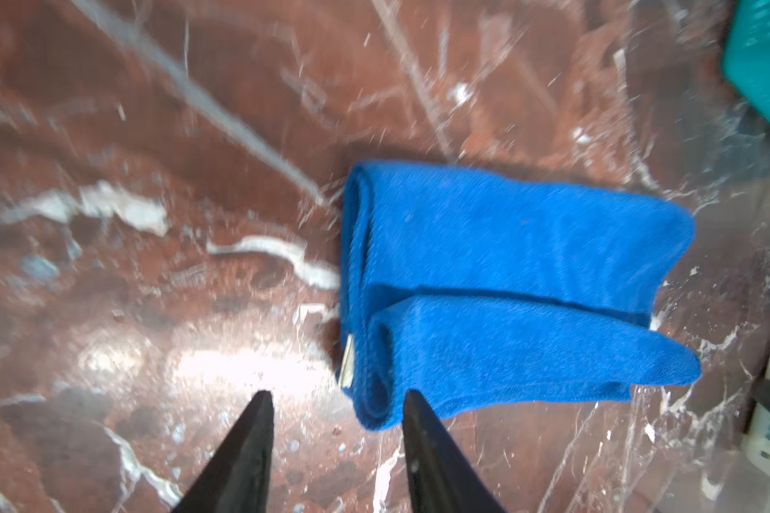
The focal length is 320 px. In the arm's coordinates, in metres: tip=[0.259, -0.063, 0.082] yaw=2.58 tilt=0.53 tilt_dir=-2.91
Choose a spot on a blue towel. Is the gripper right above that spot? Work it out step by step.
Blue towel: pixel (503, 279)
Where the gripper would land: (279, 321)
Offset right in the image ~ 0.141 m
Offset up in the image ~ 0.008 m
Image right, in the arm's axes = (cos(yaw), sin(yaw)) = (cos(2.58), sin(2.58)) = (-0.846, 0.533)
Image up, in the arm's axes = (-sin(yaw), cos(yaw)) = (-0.533, -0.846)
Move = offset right * image right + offset up * image up = 0.141 * (-0.846, 0.533) + 0.008 * (-0.533, -0.846) = (-0.124, 0.068) m
New position = tip + move = (0.259, -0.063) + (-0.124, 0.068) = (0.135, 0.005) m
Length of the move = sqrt((-0.124)**2 + 0.068**2) = 0.141 m
Lined up (within 0.02 m)? 0.141 >= 0.02, so no
